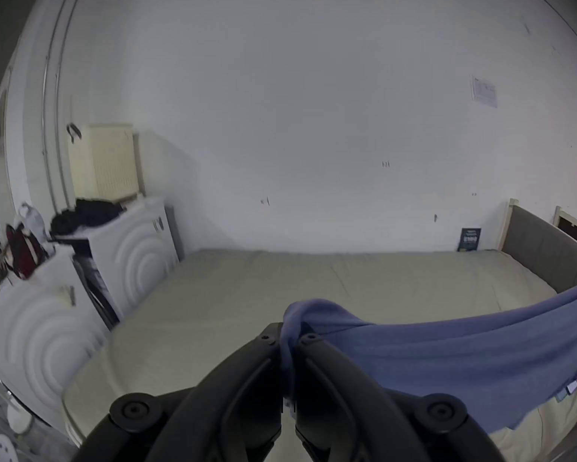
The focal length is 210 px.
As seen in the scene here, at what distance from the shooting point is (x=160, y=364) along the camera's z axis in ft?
1.64

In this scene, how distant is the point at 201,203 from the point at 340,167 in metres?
0.84

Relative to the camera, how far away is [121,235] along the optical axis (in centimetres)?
79.8

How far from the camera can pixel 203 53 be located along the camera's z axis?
0.87 m

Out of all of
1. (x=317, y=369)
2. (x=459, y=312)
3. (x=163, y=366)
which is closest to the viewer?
(x=317, y=369)

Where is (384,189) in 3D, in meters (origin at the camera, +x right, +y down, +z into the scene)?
(0.509, -0.221, 1.045)

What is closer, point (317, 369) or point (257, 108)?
point (317, 369)

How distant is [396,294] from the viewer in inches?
30.10

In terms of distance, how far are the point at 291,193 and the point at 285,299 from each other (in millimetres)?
578

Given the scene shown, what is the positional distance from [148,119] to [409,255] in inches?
70.66

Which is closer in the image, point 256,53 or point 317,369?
point 317,369

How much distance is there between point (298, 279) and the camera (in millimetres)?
921

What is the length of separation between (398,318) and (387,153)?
2.578 feet

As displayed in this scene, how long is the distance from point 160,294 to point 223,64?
1.22m

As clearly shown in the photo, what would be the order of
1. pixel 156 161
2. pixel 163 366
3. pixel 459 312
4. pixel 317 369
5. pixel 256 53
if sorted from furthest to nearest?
pixel 156 161
pixel 256 53
pixel 459 312
pixel 163 366
pixel 317 369

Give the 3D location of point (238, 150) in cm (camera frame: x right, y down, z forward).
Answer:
(-27.2, -44.0, 108.3)

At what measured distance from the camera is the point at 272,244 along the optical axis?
49.88 inches

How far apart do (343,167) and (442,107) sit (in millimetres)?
679

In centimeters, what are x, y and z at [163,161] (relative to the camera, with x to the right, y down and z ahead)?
(-79.9, -44.9, 116.5)

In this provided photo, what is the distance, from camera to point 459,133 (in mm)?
843

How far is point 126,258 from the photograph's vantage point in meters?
0.82

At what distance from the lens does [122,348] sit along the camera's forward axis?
52.3 centimetres
